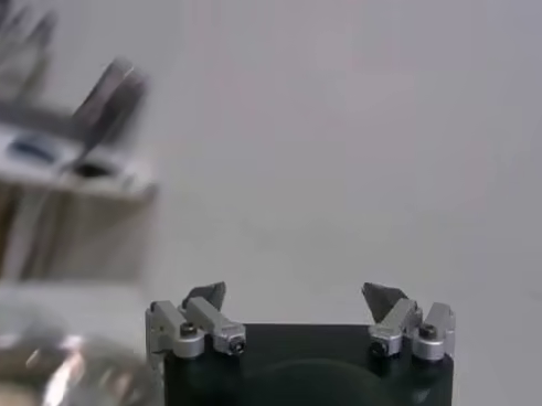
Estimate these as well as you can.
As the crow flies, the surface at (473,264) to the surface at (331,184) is 0.211 metres.
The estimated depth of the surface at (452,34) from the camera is 0.419 metres.
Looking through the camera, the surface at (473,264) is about 0.367 metres away.
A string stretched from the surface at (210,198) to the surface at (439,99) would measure 0.402 metres.
